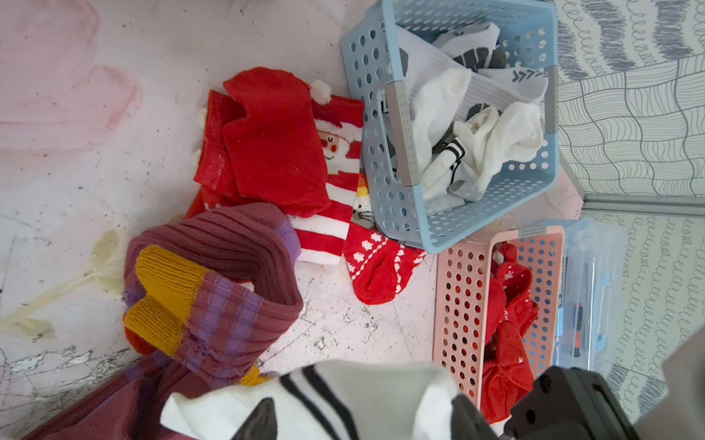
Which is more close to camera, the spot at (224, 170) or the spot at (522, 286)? It's the spot at (224, 170).
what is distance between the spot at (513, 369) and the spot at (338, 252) About 30.6 cm apart.
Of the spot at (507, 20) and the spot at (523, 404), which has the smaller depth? The spot at (523, 404).
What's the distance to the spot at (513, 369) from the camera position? The spot at (513, 369) sits about 41.7 cm away.
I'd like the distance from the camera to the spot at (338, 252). That's 30.1 cm.
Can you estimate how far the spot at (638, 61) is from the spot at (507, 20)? roughly 20.5 cm
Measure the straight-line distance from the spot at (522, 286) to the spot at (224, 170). About 41.9 cm apart.
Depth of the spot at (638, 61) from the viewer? The camera is 42.9 cm from the spot at (638, 61).
